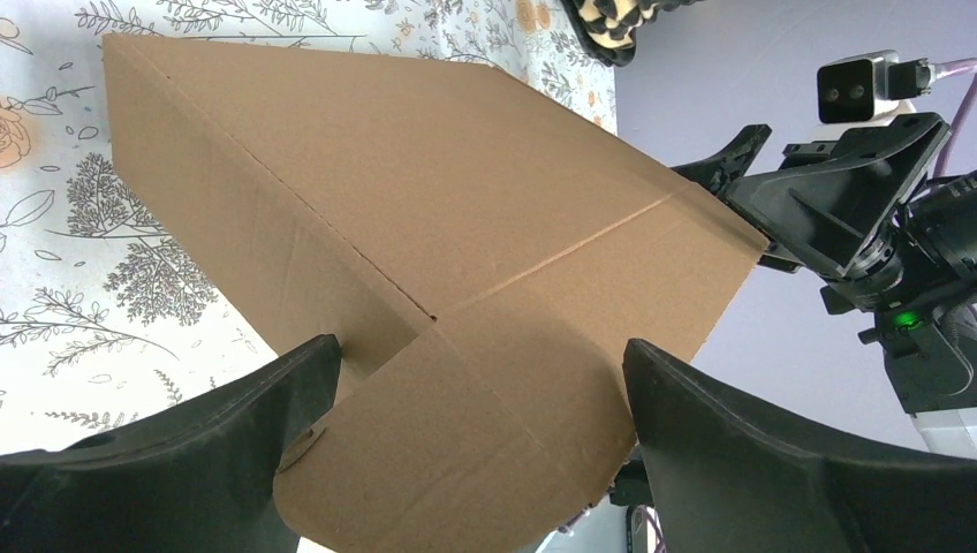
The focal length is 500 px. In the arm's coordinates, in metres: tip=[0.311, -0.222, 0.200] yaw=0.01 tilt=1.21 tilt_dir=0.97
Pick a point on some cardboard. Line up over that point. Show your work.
Cardboard: pixel (411, 213)
Going straight down, the gripper lands at: (483, 343)
Offset right in the image ≈ 0.002 m
Offset up in the image ≈ 0.042 m
Image right, in the arm's axes = (cos(yaw), sin(yaw)) = (cos(0.01), sin(0.01)) = (1.000, 0.010)
Image up, in the arm's axes = (-sin(yaw), cos(yaw)) = (-0.010, 1.000)
Move = offset right × image right + offset up × image up = 0.002 × (1.000, 0.010) + 0.042 × (-0.010, 1.000) = (0.002, 0.042) m
New position = tip + move = (0.311, -0.222) + (0.002, 0.042) = (0.313, -0.180) m
Distance to move = √(0.002² + 0.042²) = 0.042 m
Lined up already (within 0.02 m)? 0.042 ≥ 0.02, so no
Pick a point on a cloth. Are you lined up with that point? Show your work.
Cloth: pixel (127, 336)
Going straight down, the gripper lands at: (483, 343)
Offset right in the image ≈ -0.024 m
Offset up in the image ≈ -0.008 m
Image right, in the arm's axes = (cos(yaw), sin(yaw)) = (cos(0.01), sin(0.01)) = (1.000, 0.010)
Image up, in the arm's axes = (-sin(yaw), cos(yaw)) = (-0.010, 1.000)
Move = offset right × image right + offset up × image up = -0.024 × (1.000, 0.010) + (-0.008) × (-0.010, 1.000) = (-0.024, -0.008) m
New position = tip + move = (0.311, -0.222) + (-0.024, -0.008) = (0.287, -0.230) m
Distance to move = √((-0.024)² + (-0.008)²) = 0.025 m
Lined up (within 0.02 m)? 0.025 ≥ 0.02, so no
